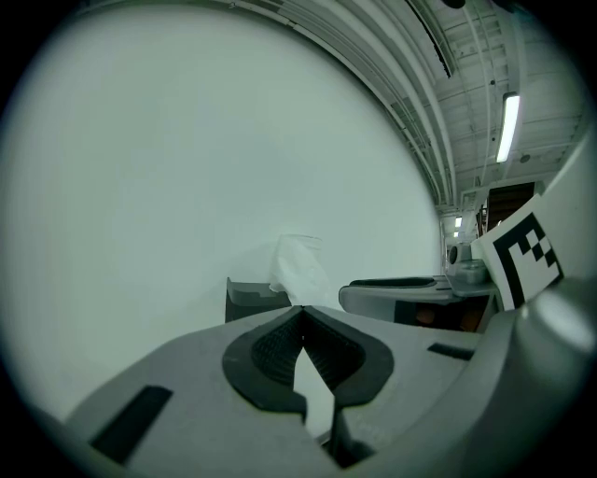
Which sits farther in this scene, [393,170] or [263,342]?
[393,170]

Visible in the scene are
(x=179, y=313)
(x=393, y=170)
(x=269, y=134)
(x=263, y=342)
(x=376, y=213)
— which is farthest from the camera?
(x=393, y=170)

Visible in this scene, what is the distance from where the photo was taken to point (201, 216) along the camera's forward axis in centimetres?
21.8

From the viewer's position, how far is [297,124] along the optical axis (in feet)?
1.142

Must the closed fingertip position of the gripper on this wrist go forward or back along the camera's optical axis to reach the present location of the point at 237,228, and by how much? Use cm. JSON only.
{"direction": "forward", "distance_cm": 14.4}

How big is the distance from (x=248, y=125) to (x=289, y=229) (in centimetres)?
26.8

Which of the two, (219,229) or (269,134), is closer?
(219,229)

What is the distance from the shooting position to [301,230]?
33.5 cm

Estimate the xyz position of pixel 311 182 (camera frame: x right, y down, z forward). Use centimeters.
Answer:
(3.1, -14.9, 36.0)

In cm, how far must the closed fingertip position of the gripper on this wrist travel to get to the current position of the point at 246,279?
18.6

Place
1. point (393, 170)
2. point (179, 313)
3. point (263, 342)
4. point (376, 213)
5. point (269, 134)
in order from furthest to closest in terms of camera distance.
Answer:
point (393, 170) → point (376, 213) → point (269, 134) → point (179, 313) → point (263, 342)

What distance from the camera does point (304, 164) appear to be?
35.2cm

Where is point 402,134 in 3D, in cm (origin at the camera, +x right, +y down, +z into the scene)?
(124.0, -124.7, 124.0)

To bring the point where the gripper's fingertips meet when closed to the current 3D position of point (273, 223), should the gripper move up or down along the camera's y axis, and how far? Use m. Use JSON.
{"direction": "up", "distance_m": 0.085}

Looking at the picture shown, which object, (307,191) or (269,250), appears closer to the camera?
(269,250)

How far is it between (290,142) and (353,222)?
31.0cm

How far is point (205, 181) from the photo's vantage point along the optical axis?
22.3cm

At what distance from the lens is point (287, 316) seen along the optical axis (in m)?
0.089

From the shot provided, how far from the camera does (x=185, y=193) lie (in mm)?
203

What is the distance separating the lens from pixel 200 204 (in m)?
0.218

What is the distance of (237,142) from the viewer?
0.255 meters

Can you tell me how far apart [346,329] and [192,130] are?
386 millimetres

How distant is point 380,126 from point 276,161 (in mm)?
1021

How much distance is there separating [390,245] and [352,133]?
0.545 metres

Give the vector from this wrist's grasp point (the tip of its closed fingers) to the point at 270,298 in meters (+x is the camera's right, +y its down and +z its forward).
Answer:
(-0.047, 0.029, 0.073)

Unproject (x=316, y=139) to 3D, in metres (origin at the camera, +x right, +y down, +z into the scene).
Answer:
(0.054, -0.309, 0.386)

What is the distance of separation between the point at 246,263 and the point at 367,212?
1.541 ft
